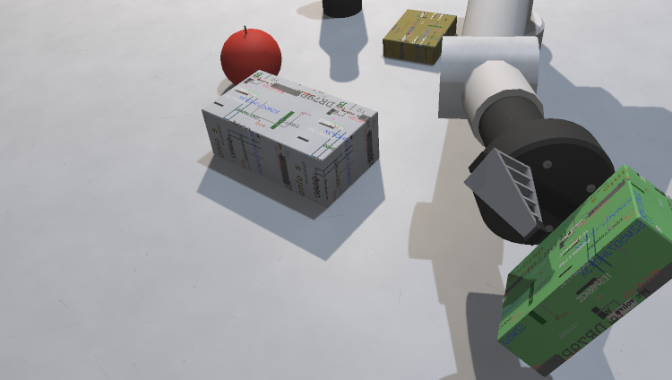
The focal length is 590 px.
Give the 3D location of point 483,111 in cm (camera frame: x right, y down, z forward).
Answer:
(10.4, -5.6, 42.5)

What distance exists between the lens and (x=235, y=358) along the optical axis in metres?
0.47

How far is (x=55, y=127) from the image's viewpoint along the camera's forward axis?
737mm

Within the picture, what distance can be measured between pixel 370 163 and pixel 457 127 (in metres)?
0.12

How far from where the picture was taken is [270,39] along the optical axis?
732 millimetres

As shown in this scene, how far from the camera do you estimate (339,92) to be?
0.74m

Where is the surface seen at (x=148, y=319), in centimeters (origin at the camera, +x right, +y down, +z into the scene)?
(-16.2, 11.2, 50.6)

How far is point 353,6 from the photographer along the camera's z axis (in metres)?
0.89

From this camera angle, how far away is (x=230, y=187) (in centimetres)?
62.6

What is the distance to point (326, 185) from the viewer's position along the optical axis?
57.2 cm

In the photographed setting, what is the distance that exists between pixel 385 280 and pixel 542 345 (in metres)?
0.23

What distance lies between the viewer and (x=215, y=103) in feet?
2.08

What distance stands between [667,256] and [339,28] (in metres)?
0.68

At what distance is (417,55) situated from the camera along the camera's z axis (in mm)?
774

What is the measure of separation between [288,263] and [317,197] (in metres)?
0.08

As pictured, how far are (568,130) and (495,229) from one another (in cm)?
7.3

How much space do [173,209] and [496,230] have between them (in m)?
0.36

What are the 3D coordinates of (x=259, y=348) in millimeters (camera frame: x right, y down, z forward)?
(-62, 128, 477)

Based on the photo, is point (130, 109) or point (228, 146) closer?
point (228, 146)
